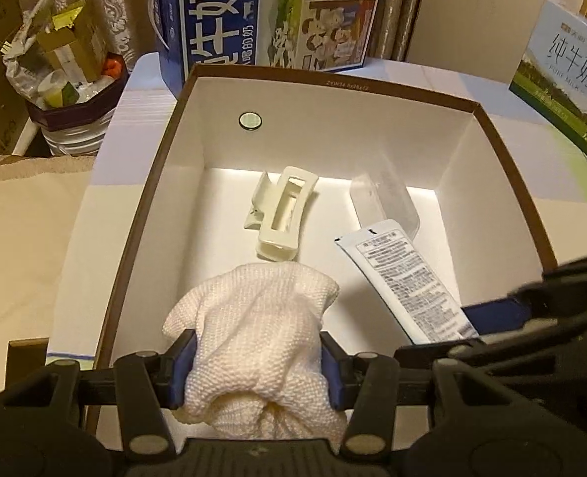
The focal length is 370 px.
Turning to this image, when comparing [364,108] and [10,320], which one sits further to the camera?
[10,320]

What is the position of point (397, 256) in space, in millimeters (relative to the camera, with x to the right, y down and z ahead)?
(61, 10, 210)

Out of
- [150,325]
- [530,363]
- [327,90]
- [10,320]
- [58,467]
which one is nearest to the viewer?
[58,467]

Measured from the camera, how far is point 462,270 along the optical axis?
305 mm

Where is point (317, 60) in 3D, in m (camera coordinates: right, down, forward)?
(0.036, -0.238, 0.456)

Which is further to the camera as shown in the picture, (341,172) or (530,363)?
(341,172)

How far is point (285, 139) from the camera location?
323 mm

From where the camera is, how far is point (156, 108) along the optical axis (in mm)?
401

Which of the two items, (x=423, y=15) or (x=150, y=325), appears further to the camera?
(x=423, y=15)

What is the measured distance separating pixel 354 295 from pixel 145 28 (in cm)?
143.9

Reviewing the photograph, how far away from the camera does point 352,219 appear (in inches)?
13.29

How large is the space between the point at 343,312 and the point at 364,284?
0.031 meters

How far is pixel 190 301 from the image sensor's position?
0.455ft

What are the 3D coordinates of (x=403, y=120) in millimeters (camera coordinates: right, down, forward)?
(96, -102, 300)

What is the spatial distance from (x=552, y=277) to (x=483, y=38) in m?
0.970

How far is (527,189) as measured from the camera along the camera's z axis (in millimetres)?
224

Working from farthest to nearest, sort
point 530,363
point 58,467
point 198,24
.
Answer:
1. point 198,24
2. point 530,363
3. point 58,467

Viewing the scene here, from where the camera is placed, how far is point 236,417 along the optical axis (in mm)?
113

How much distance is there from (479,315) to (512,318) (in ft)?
0.068

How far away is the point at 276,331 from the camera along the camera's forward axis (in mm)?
122

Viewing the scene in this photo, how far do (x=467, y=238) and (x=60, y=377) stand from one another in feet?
1.030

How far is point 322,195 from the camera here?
348 millimetres

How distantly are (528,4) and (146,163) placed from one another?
2.862 feet
